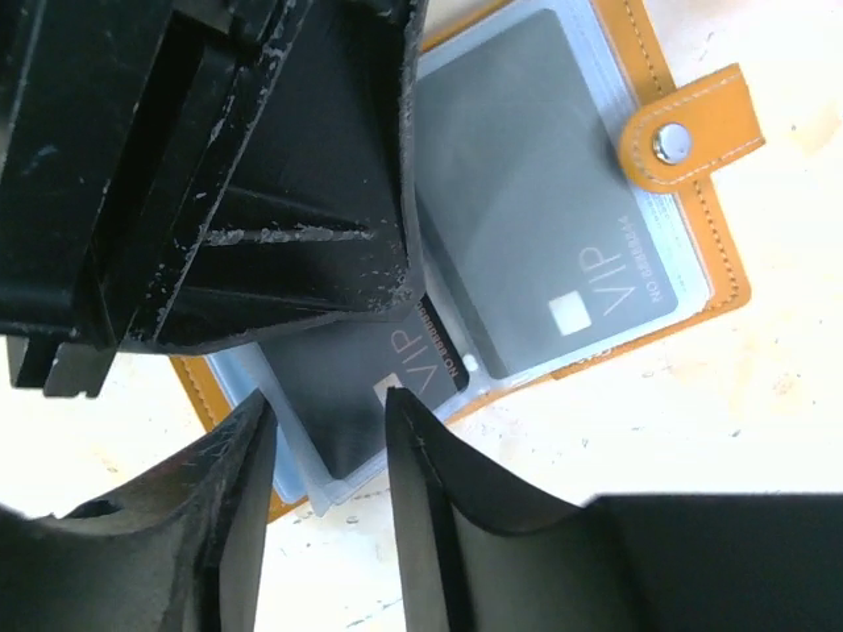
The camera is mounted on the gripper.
> Which of the dark VIP card at pixel 370,382 or the grey card at pixel 542,198 has the larger y coordinate if y increases upward in the image?
the grey card
> If someone pokes the right side of the grey card at pixel 542,198 from the camera's perspective, does it slide closer or farther with respect to the dark VIP card at pixel 370,382?
closer
> To drag a selection box from the center of the dark VIP card at pixel 370,382 to the center of the grey card at pixel 542,198 in top-origin pixel coordinates, would the y displacement be negative or positive?
negative
> If this photo were flipped top-to-bottom, would the dark VIP card at pixel 370,382 be to the left or right of the grey card at pixel 542,198?
left
